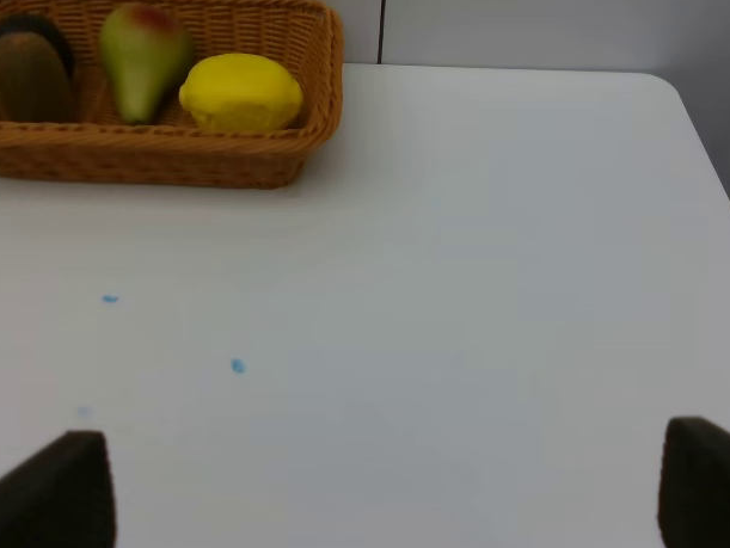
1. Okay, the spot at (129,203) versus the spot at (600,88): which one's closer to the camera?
spot at (129,203)
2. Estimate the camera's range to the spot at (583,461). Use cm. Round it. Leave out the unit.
42
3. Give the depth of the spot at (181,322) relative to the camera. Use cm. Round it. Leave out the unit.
46
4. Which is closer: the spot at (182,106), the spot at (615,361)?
spot at (615,361)
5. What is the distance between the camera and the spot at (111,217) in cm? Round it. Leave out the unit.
52
